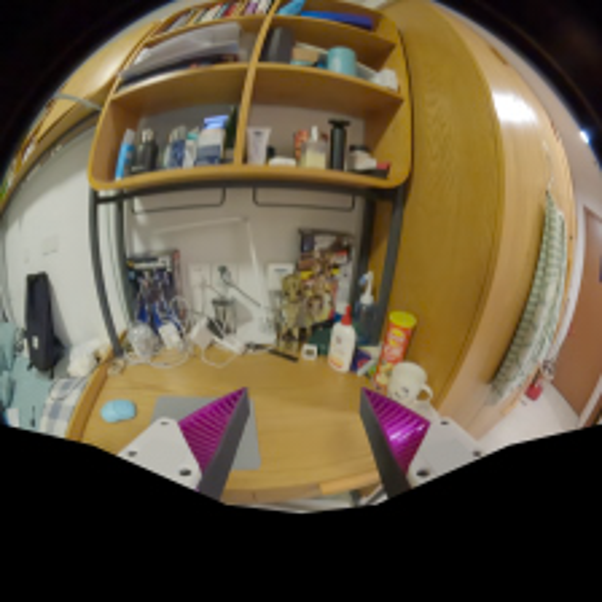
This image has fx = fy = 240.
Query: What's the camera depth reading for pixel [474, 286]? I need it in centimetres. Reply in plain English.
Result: Roughly 38.1 cm from the viewpoint.
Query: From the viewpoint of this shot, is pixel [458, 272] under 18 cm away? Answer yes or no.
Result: No
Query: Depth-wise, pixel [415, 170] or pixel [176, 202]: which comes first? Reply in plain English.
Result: Pixel [415, 170], it seems.
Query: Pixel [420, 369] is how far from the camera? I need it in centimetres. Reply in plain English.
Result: Approximately 54.7 cm.
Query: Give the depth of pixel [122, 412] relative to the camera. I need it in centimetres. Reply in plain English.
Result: Its depth is about 39.9 cm.
